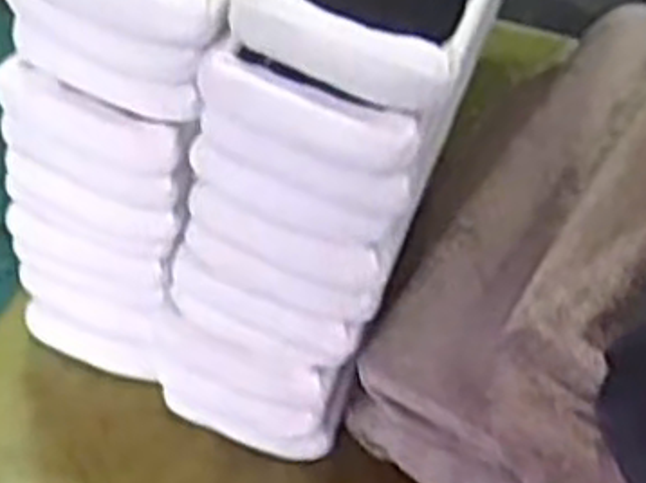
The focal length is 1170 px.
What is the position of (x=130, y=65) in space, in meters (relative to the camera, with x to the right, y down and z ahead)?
(-0.112, -0.103, 0.673)

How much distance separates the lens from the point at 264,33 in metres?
0.622

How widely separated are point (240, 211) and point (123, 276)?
0.523 feet

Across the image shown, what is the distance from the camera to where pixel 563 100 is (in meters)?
1.006

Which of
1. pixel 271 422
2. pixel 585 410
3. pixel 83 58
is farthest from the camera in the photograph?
pixel 271 422

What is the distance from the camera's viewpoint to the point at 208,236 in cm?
73.8

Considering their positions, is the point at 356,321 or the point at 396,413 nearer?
the point at 356,321

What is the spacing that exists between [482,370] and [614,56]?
15.61 inches

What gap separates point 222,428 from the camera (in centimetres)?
87.1

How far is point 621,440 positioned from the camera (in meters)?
0.720

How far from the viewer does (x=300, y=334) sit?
771 mm

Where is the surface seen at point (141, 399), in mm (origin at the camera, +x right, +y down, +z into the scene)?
(-138, 120, 889)

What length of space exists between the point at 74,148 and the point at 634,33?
56.6cm

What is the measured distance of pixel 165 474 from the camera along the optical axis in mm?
847

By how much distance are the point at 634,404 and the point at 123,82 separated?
13.68 inches

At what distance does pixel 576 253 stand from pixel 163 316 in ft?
0.932

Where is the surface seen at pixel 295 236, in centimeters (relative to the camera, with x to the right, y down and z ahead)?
(-1.7, -0.3, 69.6)

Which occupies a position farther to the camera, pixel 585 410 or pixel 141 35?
pixel 585 410

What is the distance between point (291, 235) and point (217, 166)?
60mm

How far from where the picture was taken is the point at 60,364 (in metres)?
0.906

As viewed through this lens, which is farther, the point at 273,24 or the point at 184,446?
the point at 184,446

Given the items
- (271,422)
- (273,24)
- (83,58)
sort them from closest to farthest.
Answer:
(273,24)
(83,58)
(271,422)

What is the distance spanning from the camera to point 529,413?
764mm
